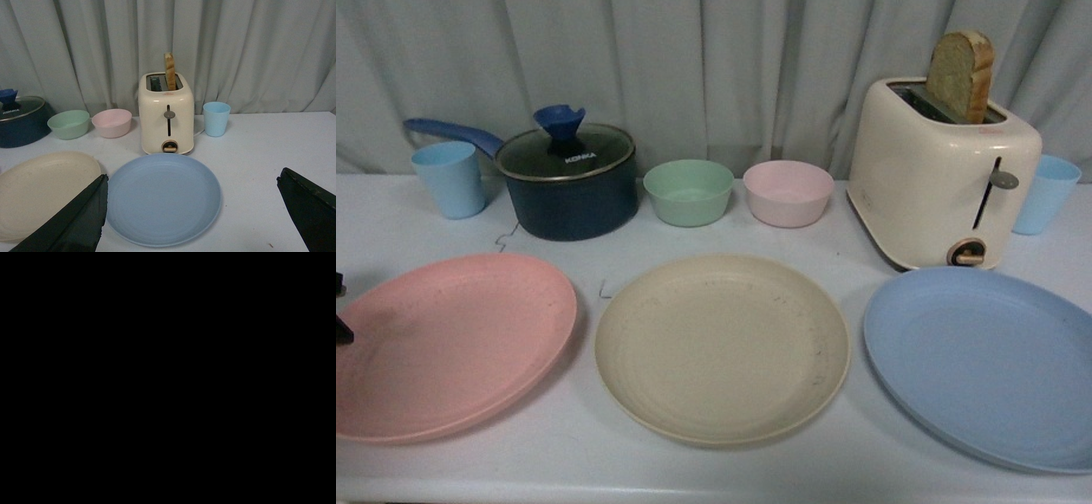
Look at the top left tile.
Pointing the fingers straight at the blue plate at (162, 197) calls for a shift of 19 millimetres left and 256 millimetres down.
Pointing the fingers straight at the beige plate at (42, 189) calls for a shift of 275 millimetres left and 260 millimetres down.
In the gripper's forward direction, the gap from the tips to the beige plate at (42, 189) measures 238 millimetres.
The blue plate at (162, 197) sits 415 millimetres from the camera.
